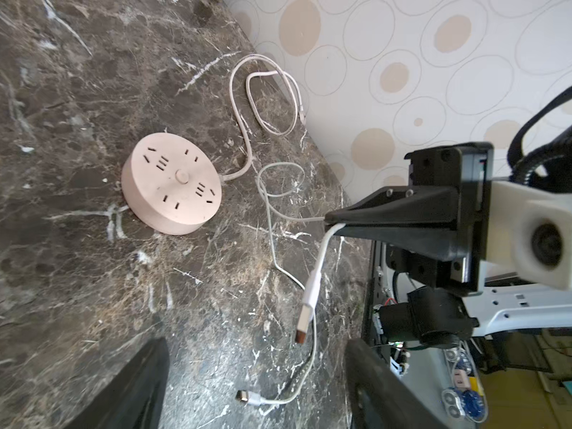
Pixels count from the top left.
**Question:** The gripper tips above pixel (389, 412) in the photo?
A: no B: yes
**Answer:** B

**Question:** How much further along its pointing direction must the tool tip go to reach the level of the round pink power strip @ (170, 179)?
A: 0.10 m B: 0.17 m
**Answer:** B

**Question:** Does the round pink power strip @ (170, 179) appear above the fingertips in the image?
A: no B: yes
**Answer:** B

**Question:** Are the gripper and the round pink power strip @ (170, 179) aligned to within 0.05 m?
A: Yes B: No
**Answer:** B

